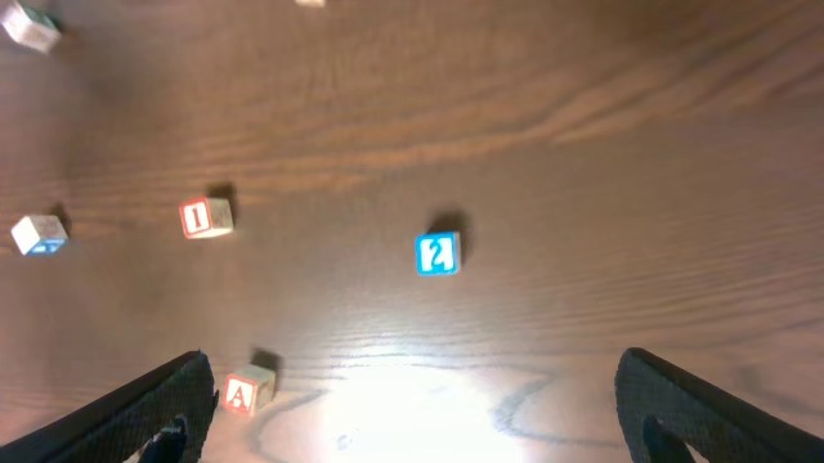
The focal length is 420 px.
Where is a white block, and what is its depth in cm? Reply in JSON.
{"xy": [39, 233], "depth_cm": 42.3}
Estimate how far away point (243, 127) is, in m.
0.39
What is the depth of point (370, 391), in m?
0.36
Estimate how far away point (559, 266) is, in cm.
31.9
